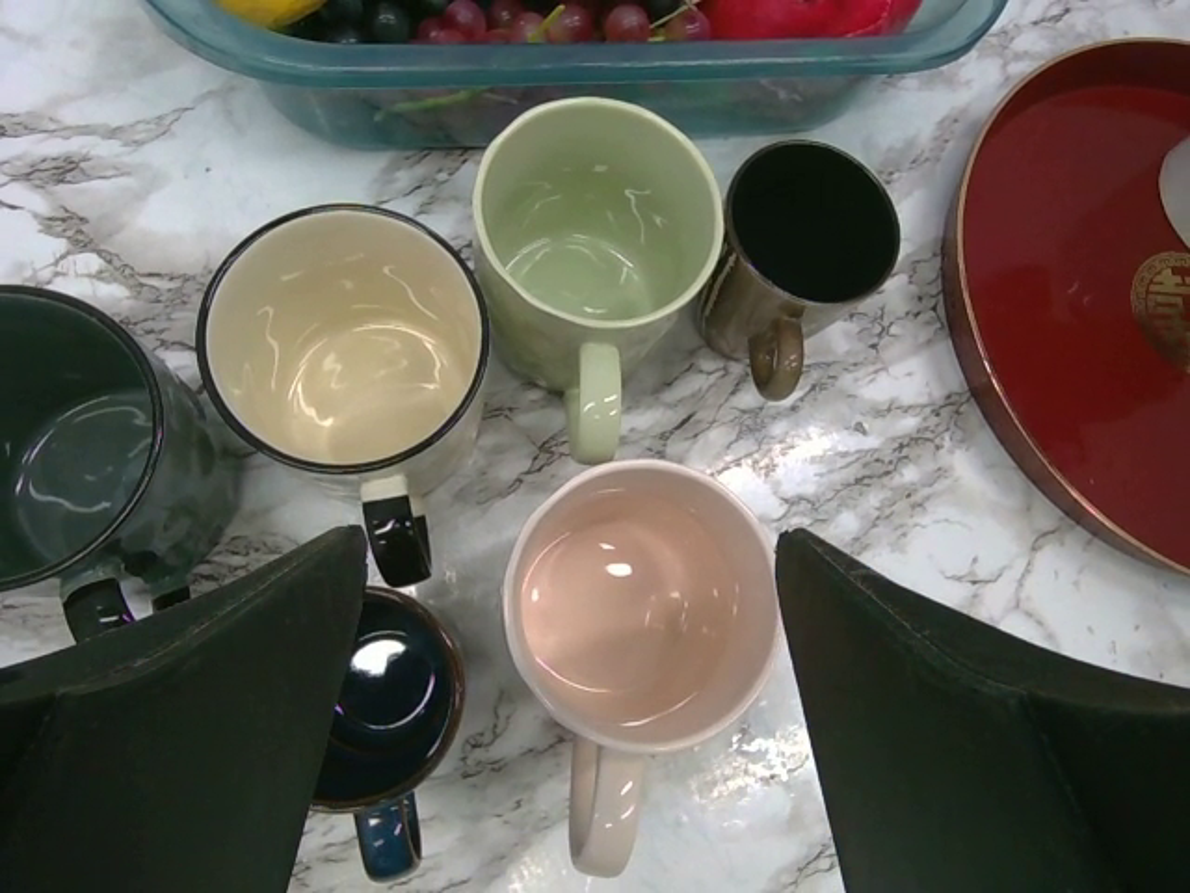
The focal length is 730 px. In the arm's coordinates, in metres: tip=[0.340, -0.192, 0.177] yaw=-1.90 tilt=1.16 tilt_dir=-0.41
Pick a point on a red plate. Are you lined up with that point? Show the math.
Red plate: pixel (1064, 255)
Going straight down, the gripper lands at: (521, 606)
Offset right in the image ≈ 0.280 m
Offset up in the image ≈ 0.180 m
Image right, in the arm's axes = (cos(yaw), sin(yaw)) = (cos(-1.90), sin(-1.90)) = (-0.323, -0.946)
Image up, in the arm's axes = (-sin(yaw), cos(yaw)) = (0.946, -0.323)
Move = offset right × image right + offset up × image up = 0.280 × (-0.323, -0.946) + 0.180 × (0.946, -0.323) = (0.080, -0.323) m
Goal = tip + move = (0.340, -0.192) + (0.080, -0.323) = (0.420, -0.515) m
Distance to move = √(0.080² + (-0.323)²) = 0.333 m
Lined up (within 0.02 m)? 0.333 ≥ 0.02, so no
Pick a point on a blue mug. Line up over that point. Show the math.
Blue mug: pixel (398, 711)
Going straight down, the gripper lands at: (521, 606)
Offset right in the image ≈ -0.045 m
Offset up in the image ≈ -0.040 m
Image right, in the arm's axes = (cos(yaw), sin(yaw)) = (cos(-1.90), sin(-1.90)) = (-0.323, -0.946)
Image up, in the arm's axes = (-sin(yaw), cos(yaw)) = (0.946, -0.323)
Move = offset right × image right + offset up × image up = -0.045 × (-0.323, -0.946) + (-0.040) × (0.946, -0.323) = (-0.023, 0.055) m
Goal = tip + move = (0.340, -0.192) + (-0.023, 0.055) = (0.317, -0.137) m
Distance to move = √((-0.023)² + 0.055²) = 0.060 m
Lined up before the move (within 0.02 m)? 0.060 ≥ 0.02, so no
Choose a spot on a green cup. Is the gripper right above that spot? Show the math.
Green cup: pixel (597, 205)
Going straight down, the gripper lands at: (521, 606)
Offset right in the image ≈ 0.025 m
Offset up in the image ≈ 0.160 m
Image right, in the arm's axes = (cos(yaw), sin(yaw)) = (cos(-1.90), sin(-1.90)) = (-0.323, -0.946)
Image up, in the arm's axes = (-sin(yaw), cos(yaw)) = (0.946, -0.323)
Move = offset right × image right + offset up × image up = 0.025 × (-0.323, -0.946) + 0.160 × (0.946, -0.323) = (0.143, -0.075) m
Goal = tip + move = (0.340, -0.192) + (0.143, -0.075) = (0.483, -0.267) m
Distance to move = √(0.143² + (-0.075)²) = 0.161 m
Lined up (within 0.02 m)? 0.161 ≥ 0.02, so no
